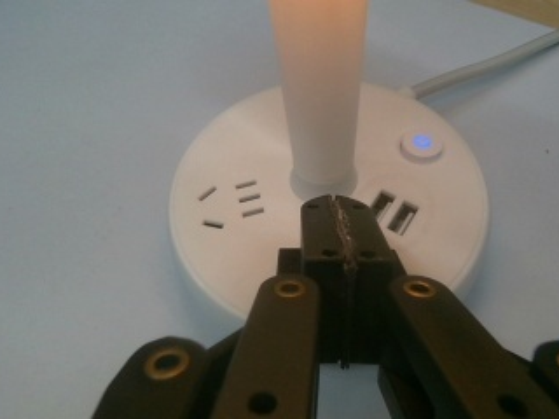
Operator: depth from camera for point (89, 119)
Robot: About 213mm.
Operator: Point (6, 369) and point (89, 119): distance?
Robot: About 130mm.
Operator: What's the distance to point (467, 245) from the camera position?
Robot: About 118mm.
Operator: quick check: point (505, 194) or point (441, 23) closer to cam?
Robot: Point (505, 194).
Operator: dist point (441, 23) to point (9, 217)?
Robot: About 263mm.
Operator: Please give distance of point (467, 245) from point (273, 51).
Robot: About 170mm.
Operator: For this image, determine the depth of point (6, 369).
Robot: About 141mm.
